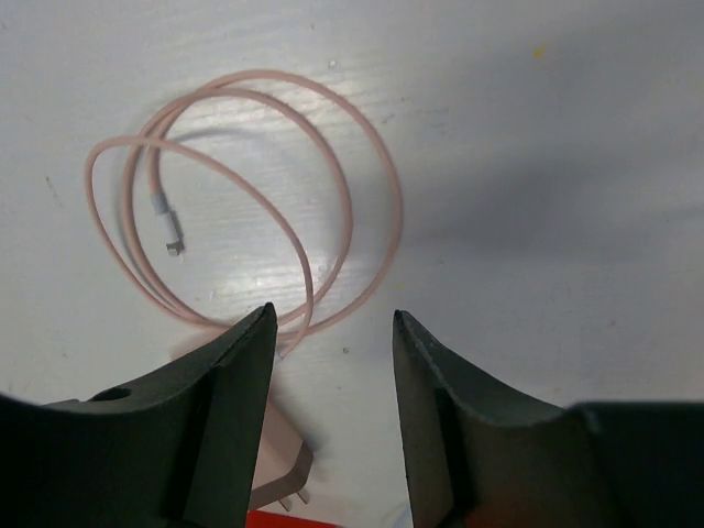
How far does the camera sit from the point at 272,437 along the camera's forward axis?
0.691ft

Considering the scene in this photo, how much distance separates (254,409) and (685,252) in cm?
18.2

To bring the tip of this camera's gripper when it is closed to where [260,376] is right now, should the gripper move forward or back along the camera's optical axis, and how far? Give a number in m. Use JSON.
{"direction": "back", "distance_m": 0.024}

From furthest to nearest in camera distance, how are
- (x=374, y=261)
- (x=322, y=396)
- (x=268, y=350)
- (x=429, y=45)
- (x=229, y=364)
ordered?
(x=322, y=396), (x=374, y=261), (x=429, y=45), (x=268, y=350), (x=229, y=364)

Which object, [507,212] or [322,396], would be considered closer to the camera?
[507,212]

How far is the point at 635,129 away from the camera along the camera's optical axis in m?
0.164

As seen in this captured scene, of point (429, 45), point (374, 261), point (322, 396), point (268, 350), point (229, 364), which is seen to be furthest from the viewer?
point (322, 396)

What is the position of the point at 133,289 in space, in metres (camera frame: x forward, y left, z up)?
(0.218, 0.111, -0.012)

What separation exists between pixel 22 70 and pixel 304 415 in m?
0.209

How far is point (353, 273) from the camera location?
7.87 inches

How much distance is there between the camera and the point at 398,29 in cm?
16.3

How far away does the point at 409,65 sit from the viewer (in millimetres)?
167

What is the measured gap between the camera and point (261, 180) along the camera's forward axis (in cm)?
19.0

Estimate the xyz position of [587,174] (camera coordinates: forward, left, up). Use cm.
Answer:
(17.2, -9.6, 3.7)

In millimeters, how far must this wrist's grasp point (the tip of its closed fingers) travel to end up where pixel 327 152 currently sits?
73

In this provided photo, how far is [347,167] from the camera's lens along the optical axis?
0.184 metres

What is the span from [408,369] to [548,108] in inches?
4.76

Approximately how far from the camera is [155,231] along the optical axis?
0.676ft

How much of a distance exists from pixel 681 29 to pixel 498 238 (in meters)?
0.096

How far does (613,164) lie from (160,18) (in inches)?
7.52

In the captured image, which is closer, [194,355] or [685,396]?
[194,355]

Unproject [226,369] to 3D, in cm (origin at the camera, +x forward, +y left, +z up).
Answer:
(9.3, 2.7, -2.2)

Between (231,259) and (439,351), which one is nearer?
(439,351)

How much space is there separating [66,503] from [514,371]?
19.5 centimetres

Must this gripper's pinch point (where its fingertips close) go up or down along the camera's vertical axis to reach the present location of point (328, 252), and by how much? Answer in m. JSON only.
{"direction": "up", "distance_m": 0.024}

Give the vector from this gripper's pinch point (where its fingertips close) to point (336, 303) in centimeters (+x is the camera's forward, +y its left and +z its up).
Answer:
(5.7, 0.1, 0.0)

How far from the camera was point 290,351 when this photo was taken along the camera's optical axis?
21.9cm
